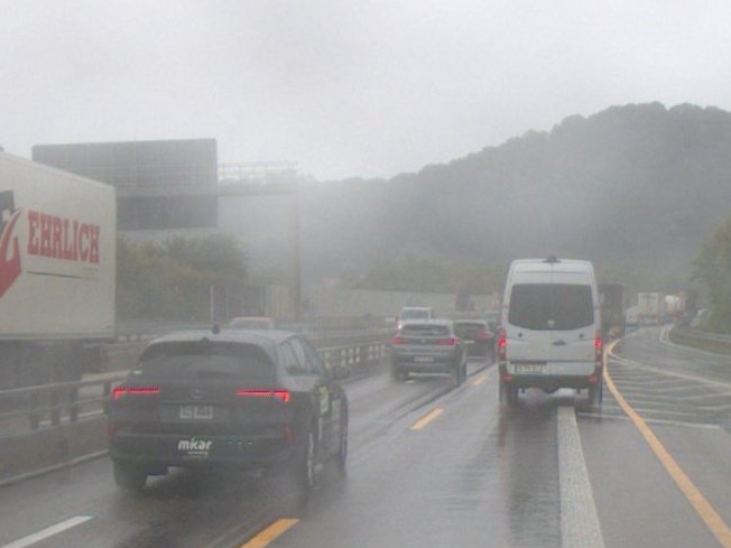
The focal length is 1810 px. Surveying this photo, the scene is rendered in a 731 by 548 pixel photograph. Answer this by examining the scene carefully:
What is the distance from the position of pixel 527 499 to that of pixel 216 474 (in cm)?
1812

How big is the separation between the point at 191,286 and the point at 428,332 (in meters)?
30.3

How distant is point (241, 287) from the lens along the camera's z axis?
15.7 m

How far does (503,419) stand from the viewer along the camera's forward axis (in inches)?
1303

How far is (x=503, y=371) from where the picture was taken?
33.1 m

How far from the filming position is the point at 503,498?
3291 centimetres

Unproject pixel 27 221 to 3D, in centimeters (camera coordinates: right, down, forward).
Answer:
(-555, -82, 3076)

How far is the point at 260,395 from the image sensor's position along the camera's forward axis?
51.0 feet

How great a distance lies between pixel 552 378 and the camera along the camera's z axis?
33048 mm

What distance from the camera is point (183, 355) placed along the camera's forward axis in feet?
50.8

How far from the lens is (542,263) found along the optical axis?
109 feet

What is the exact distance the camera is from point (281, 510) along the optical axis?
15.4 m

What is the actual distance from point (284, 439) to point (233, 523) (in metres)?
0.78

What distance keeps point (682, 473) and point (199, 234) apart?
19.7 ft

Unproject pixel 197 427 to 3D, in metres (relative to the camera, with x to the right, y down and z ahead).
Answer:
(-1.40, 1.24, 15.54)

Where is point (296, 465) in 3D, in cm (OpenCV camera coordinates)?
(-58, 157, 1561)
